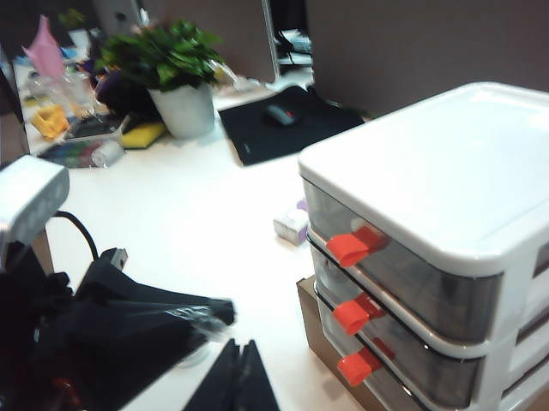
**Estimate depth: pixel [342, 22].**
81.0 centimeters.

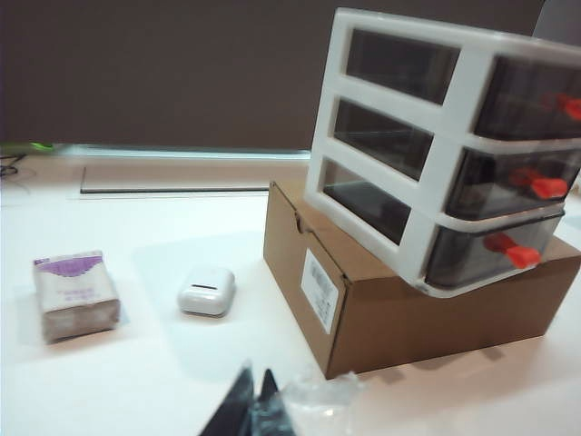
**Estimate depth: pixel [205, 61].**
60.2 centimeters.

